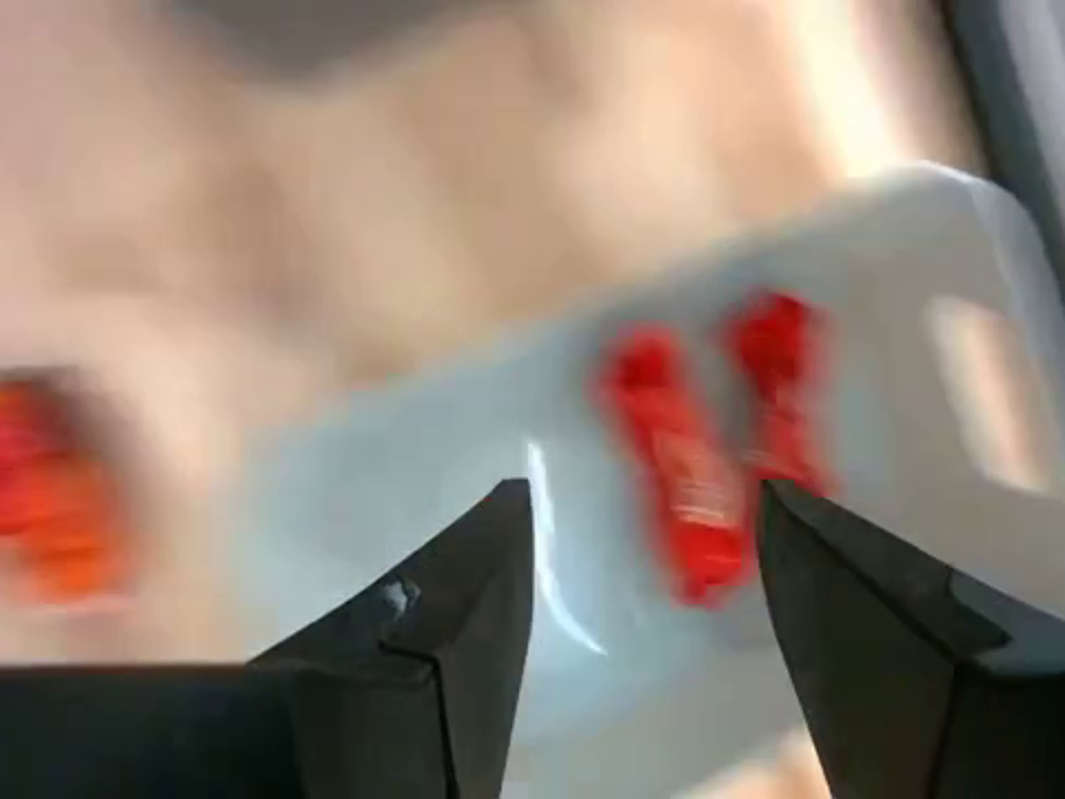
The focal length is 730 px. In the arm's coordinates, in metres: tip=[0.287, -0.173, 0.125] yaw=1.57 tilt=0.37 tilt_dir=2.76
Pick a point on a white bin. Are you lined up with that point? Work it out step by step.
White bin: pixel (955, 444)
Going straight down, the gripper lands at: (571, 443)
Gap right in the image ≈ 0.115 m
Gap up in the image ≈ 0.001 m
Image right, in the arm's axes = (cos(yaw), sin(yaw)) = (cos(1.57), sin(1.57)) = (0.001, 1.000)
Image up, in the arm's axes = (-sin(yaw), cos(yaw)) = (-1.000, 0.001)
Move = gap right × image right + gap up × image up = 0.115 × (0.001, 1.000) + 0.001 × (-1.000, 0.001) = (-0.001, 0.115) m
Target = tip + move = (0.287, -0.173) + (-0.001, 0.115) = (0.286, -0.058) m
Distance to move = √((-0.001)² + 0.115²) = 0.115 m
Lined up (within 0.02 m)? 0.115 ≥ 0.02, so no
